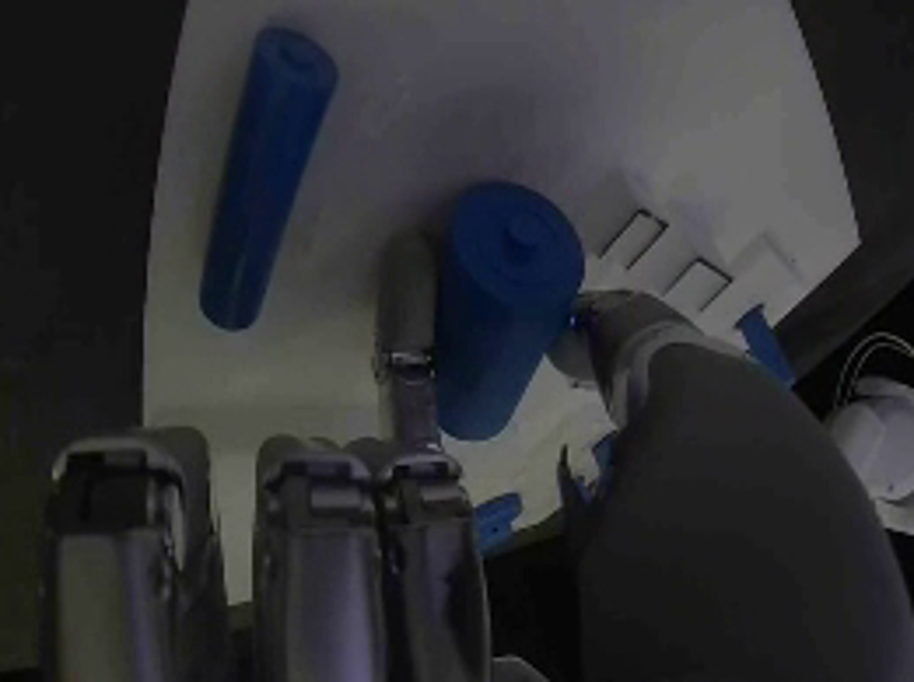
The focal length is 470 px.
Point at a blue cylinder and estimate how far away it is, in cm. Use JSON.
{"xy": [292, 78], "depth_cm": 6.1}
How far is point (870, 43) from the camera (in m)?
0.12
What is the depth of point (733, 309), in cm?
23.4
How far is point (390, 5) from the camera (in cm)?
7.1
